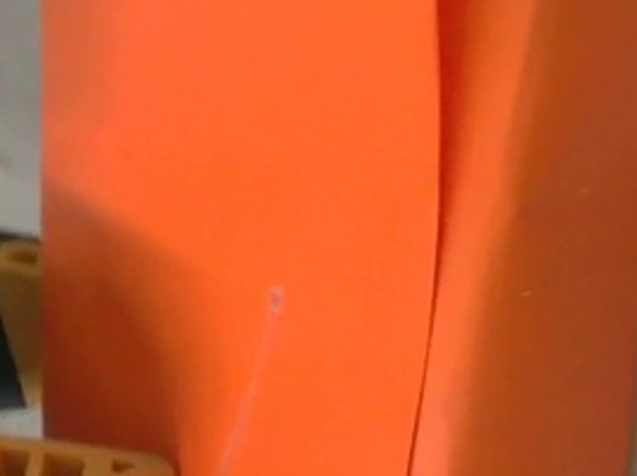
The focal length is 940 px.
What's the 3D distance point column 219, row 306 to point column 335, row 453?
about 4.3 cm
Point column 36, row 401 — depth?
about 29.6 cm
Depth of point column 46, row 176 from the viewer?
about 25.8 cm
Estimate how far point column 533, row 67 lies from point column 46, row 176 in the physical scene.
about 15.6 cm
